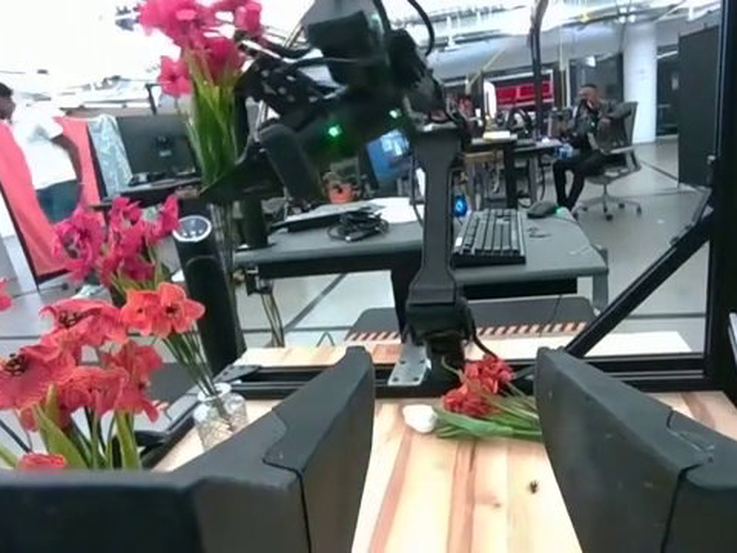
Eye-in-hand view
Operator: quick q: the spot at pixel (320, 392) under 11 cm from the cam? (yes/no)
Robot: Yes.
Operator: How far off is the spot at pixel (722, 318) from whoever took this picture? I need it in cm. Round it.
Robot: Around 57 cm.
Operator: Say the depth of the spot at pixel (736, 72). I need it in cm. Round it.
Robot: Roughly 49 cm from the viewpoint.
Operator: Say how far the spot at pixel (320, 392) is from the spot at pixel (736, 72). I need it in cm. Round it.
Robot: That's roughly 62 cm.
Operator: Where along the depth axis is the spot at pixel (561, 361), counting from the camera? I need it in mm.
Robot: Somewhere near 93 mm.
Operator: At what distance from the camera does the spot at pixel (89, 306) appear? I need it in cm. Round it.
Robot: 26 cm or so.
